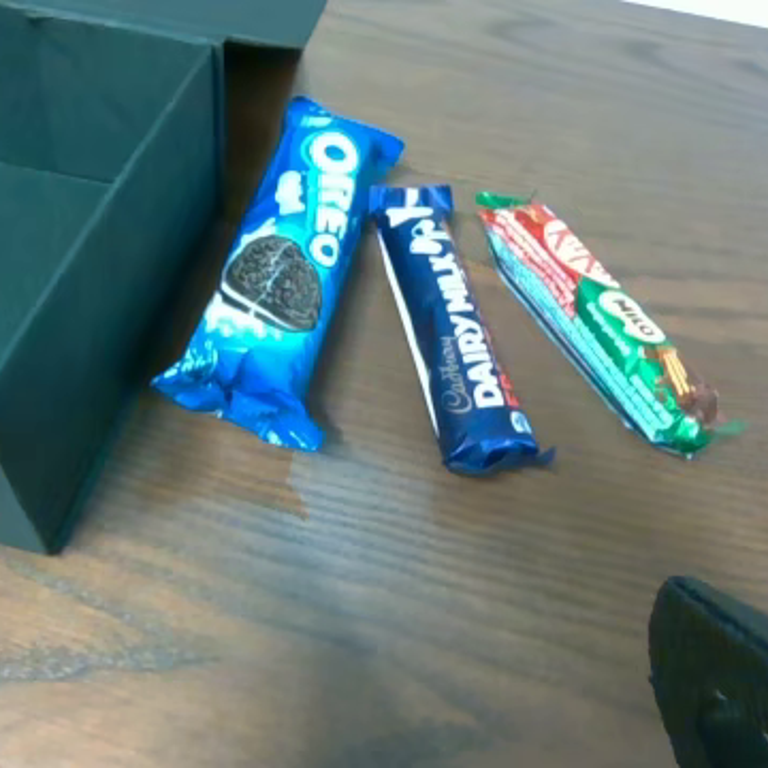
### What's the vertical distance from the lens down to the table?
Approximately 211 mm

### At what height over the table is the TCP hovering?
Approximately 115 mm

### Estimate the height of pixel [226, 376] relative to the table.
Approximately 37 mm

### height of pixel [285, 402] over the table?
Approximately 29 mm

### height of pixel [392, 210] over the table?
Approximately 21 mm

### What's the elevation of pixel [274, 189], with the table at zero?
Approximately 37 mm

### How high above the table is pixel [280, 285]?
Approximately 41 mm

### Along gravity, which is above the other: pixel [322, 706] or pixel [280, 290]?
Pixel [280, 290]

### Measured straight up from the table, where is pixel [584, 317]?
Approximately 19 mm

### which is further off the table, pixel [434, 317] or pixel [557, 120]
Pixel [434, 317]

